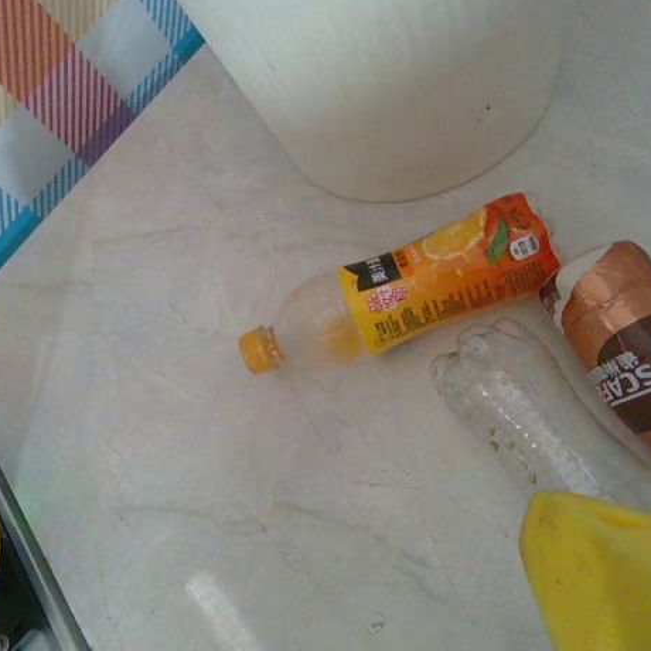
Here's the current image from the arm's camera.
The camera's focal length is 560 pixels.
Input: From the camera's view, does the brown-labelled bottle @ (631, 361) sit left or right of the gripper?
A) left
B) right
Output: B
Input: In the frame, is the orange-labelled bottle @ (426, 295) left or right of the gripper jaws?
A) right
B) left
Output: A
